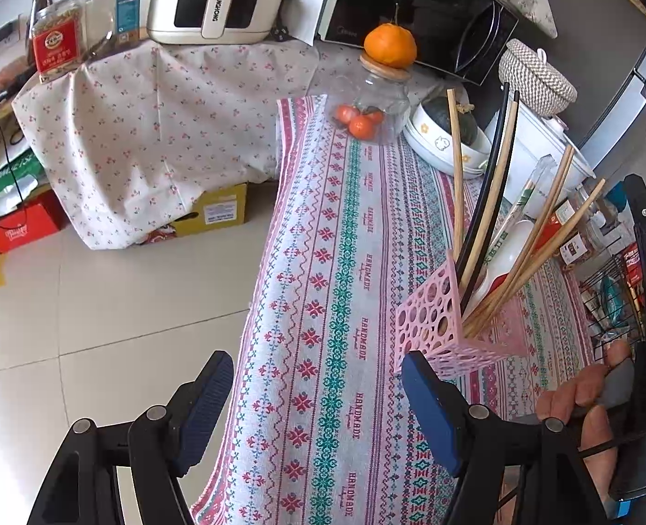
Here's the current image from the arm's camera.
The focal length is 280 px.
The distance of the patterned tablecloth at (328, 293) from the pink perforated utensil holder at (425, 321) is about 10 centimetres.
distance from pixel (391, 395) to pixel (338, 267) is roughly 13 centimetres
The camera is separated from pixel (499, 434) by 6 centimetres.
The patterned tablecloth at (328, 293) is more remote from the camera than the pink perforated utensil holder at (425, 321) by 5 centimetres.
Pixel (391, 395) has a depth from the camera of 23 centimetres.
Relative to the camera, pixel (338, 267) sits at a depth of 29 centimetres.
